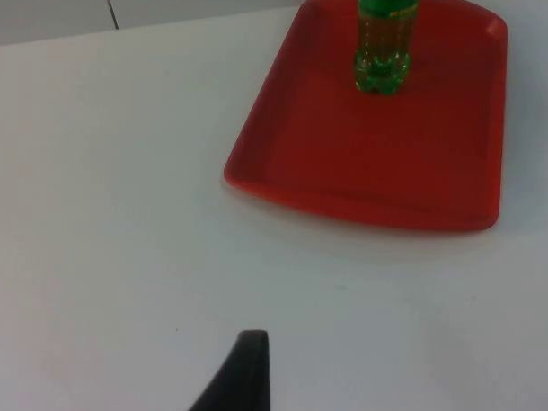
The z-distance from the camera to the point at (209, 249) is forty-nine centimetres.
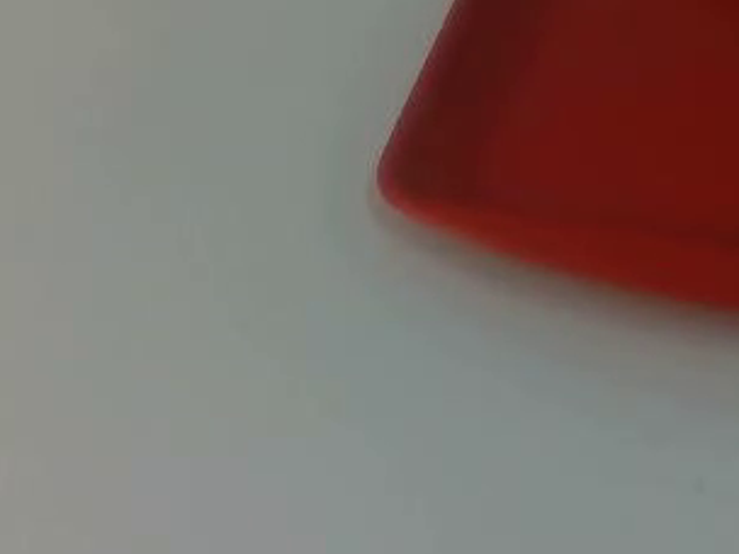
The z-distance from the camera to the point at (268, 465) is forty-seven centimetres.
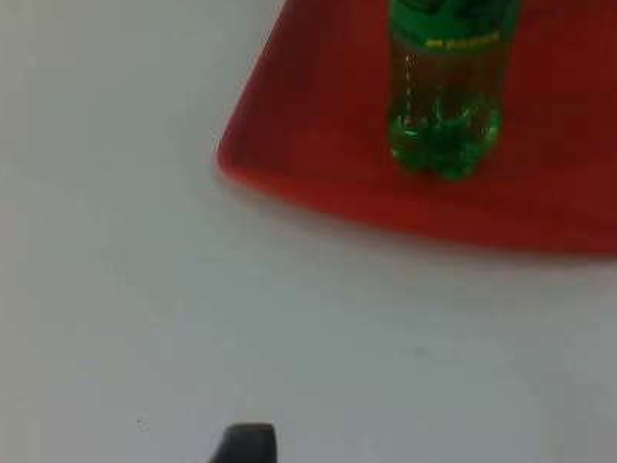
The z-distance from the camera to the point at (608, 250) is forty-seven centimetres.
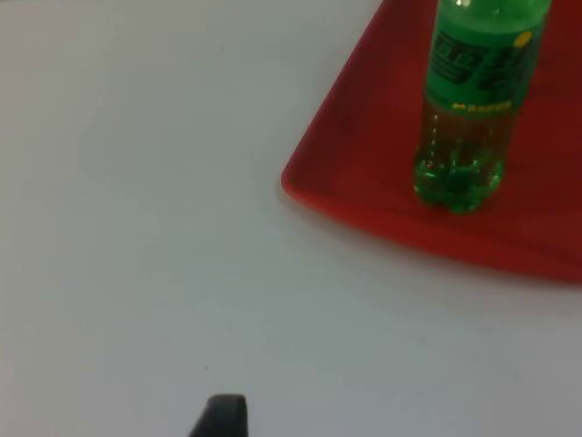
The z-distance from the camera to the point at (167, 416) is forty-two centimetres.
